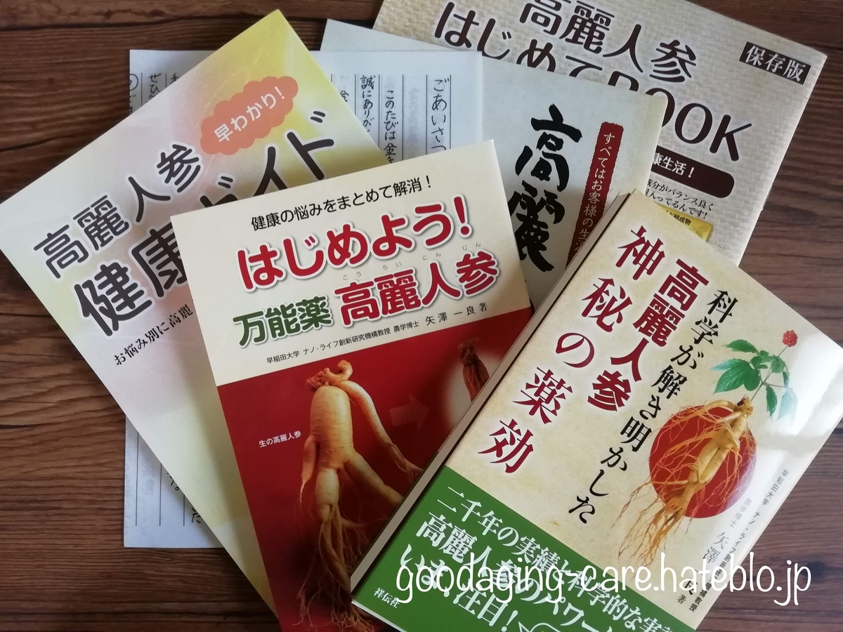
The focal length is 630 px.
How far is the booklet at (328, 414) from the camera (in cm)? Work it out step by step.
Opposite edges: (273, 193), (378, 629)
Real size ≈ 18.2 cm
Size in pixels = √((378 − 273)² + (629 − 193)²) = 448 px
Depth = focal length × real size / size in pixels = 630 × 18.2 / 448 = 25.6 cm
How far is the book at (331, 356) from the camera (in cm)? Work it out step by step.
Opposite edges: (272, 193), (377, 629)
Real size ≈ 18.2 cm
Size in pixels = √((377 − 272)² + (629 − 193)²) = 448 px
Depth = focal length × real size / size in pixels = 630 × 18.2 / 448 = 25.6 cm
